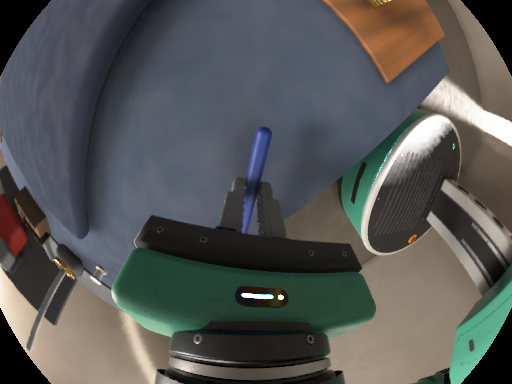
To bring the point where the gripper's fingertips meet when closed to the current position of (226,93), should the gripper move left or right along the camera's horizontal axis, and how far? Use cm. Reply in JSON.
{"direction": "left", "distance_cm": 2.4}

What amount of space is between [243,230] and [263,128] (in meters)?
0.110

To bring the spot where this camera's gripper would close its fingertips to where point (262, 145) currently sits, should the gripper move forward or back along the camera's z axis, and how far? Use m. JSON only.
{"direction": "back", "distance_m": 0.028}

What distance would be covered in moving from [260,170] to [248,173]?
0.46 inches

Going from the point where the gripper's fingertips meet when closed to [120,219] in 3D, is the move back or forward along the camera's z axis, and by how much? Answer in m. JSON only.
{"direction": "forward", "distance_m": 0.062}

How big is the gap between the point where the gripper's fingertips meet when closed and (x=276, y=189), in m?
0.047

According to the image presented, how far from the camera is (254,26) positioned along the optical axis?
108mm

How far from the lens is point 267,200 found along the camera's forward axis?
131mm

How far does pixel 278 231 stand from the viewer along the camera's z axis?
0.337 feet

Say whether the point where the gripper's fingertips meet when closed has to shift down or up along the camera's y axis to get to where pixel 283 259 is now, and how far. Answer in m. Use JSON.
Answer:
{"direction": "down", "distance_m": 0.033}

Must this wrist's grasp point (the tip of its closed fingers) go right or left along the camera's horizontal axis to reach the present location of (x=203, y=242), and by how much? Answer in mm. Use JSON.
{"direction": "left", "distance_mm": 18}

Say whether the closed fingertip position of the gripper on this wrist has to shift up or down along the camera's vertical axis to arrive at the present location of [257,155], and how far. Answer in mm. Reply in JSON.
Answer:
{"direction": "up", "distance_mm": 27}

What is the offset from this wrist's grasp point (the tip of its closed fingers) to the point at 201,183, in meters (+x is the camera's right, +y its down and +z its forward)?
(-0.061, -0.007, 0.031)

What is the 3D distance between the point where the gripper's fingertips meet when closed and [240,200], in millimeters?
42

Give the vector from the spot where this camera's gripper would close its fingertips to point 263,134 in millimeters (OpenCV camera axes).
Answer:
(11, -43, -33)

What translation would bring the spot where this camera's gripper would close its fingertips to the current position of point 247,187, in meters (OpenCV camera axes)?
(-0.003, -0.001, -0.007)

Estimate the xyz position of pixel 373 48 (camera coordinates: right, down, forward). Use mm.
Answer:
(128, -156, 103)

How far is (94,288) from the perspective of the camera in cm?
59.9

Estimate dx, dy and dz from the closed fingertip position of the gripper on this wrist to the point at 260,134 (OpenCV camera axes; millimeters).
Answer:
(8, -43, -33)
